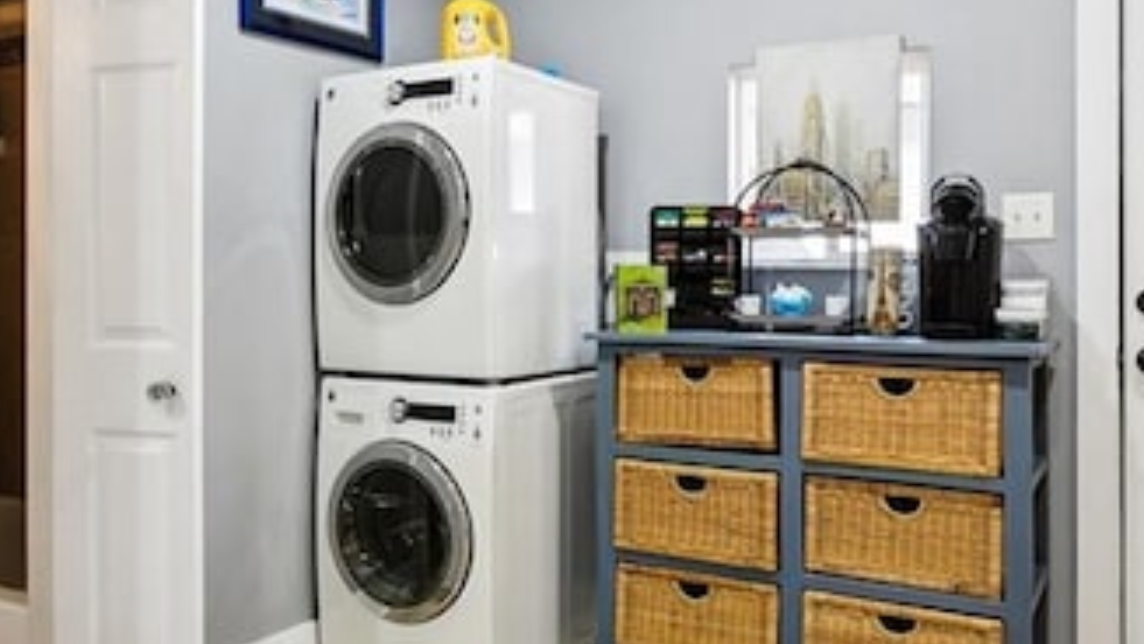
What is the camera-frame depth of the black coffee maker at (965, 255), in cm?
241.2
